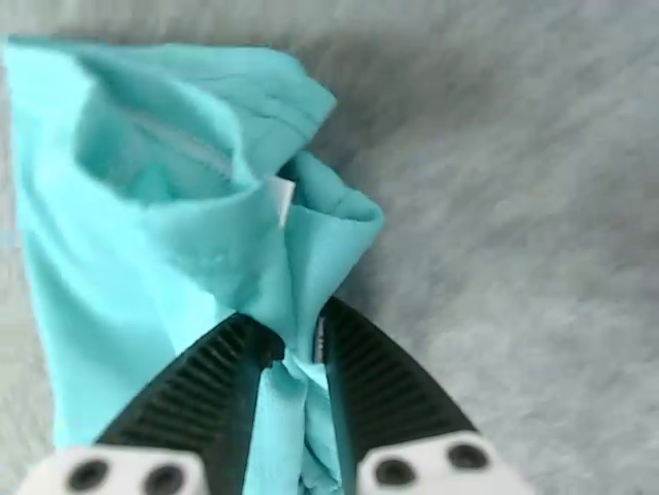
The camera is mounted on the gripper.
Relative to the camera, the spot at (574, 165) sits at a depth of 14.4 centimetres.
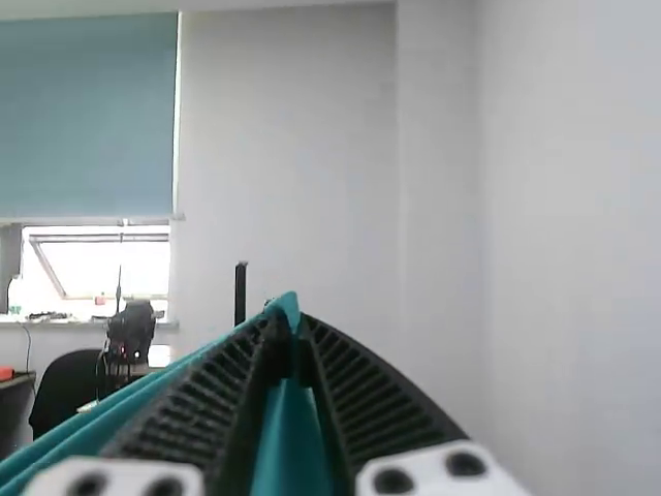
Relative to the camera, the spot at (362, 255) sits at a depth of 139.1 centimetres.
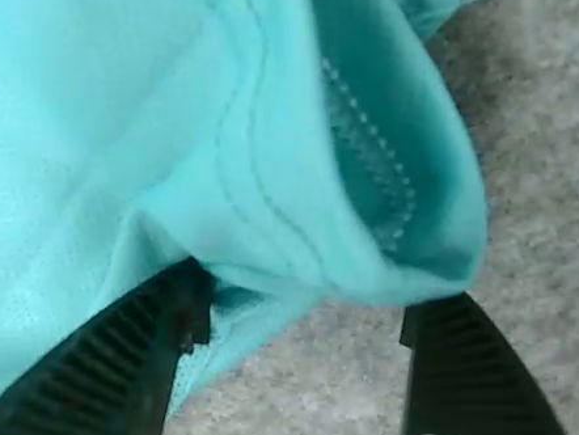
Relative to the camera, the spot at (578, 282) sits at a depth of 13.9 centimetres.
